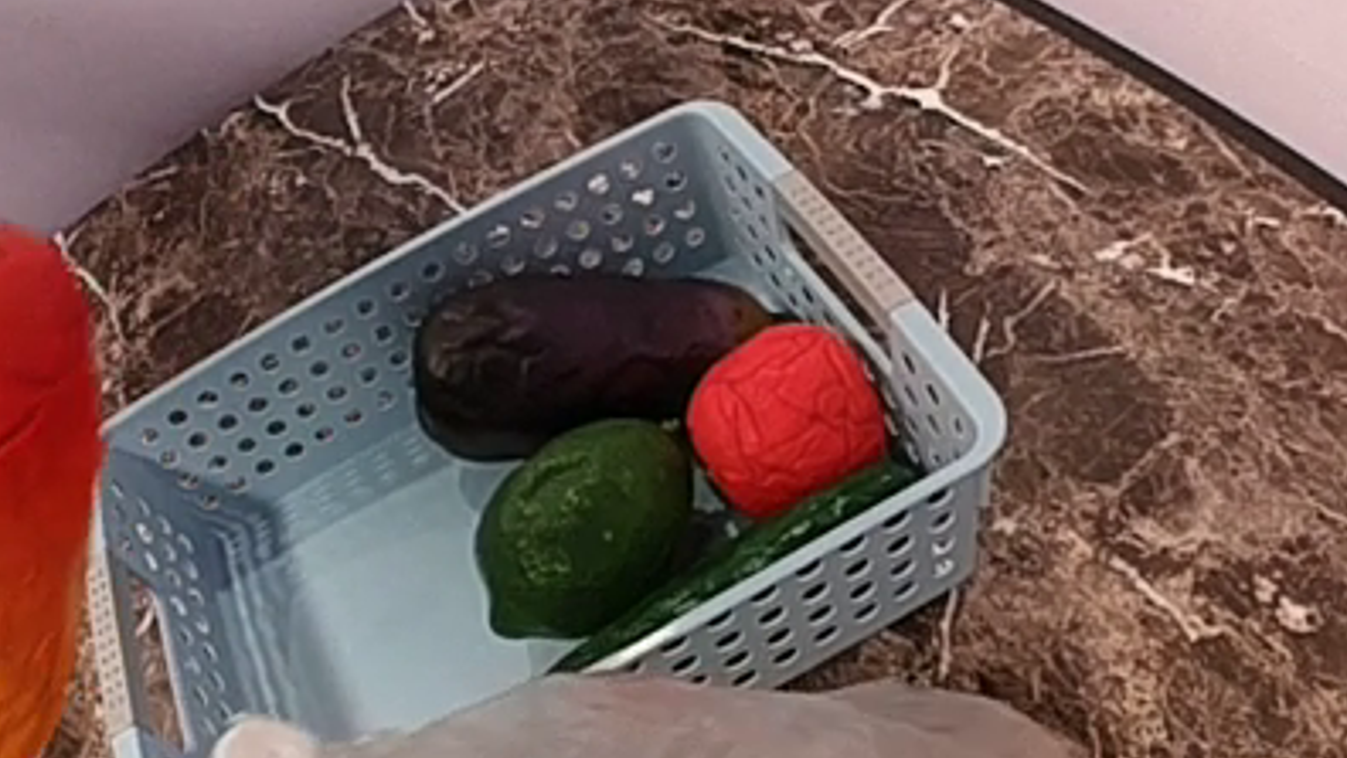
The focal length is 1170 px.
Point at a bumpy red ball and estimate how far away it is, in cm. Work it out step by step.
Position in the image: (784, 419)
Edges: (701, 461), (865, 372)
Span in the image = sqrt((865 - 701)^2 + (461 - 372)^2) = 187 px
Actual span: about 6.3 cm
Distance from the camera = focal length * actual span / span in the image = 1170 * 6.3 / 187 = 39.4 cm
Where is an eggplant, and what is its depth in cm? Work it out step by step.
Position in the image: (528, 355)
Edges: (416, 391), (759, 306)
Span in the image = sqrt((759 - 416)^2 + (391 - 306)^2) = 353 px
Actual span: about 13.2 cm
Distance from the camera = focal length * actual span / span in the image = 1170 * 13.2 / 353 = 43.8 cm
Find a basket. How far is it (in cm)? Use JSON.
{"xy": [287, 531], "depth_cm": 48.5}
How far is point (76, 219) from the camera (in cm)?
70.0
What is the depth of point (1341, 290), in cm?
40.9
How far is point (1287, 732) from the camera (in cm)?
33.2
